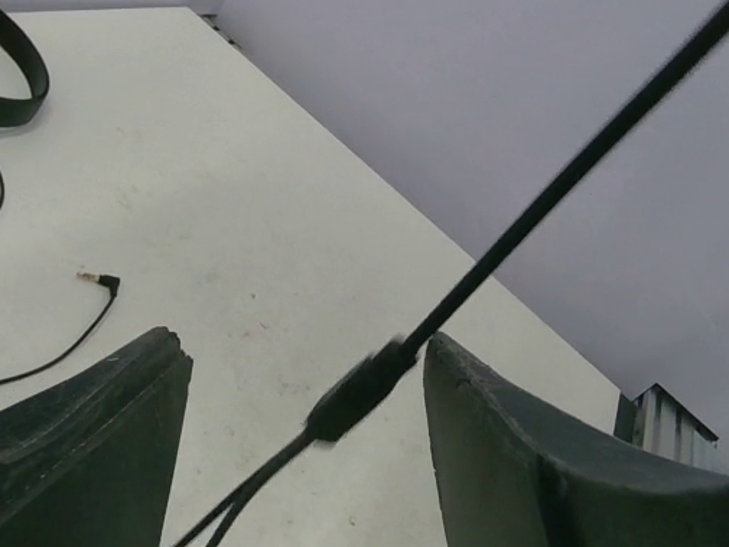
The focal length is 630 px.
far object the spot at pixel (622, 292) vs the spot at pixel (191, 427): The spot at pixel (622, 292).
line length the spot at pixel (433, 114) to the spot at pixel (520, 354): 30.4 cm.
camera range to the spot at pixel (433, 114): 76.2 cm.
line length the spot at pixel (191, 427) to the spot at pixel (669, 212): 55.9 cm.
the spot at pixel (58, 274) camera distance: 40.0 cm.
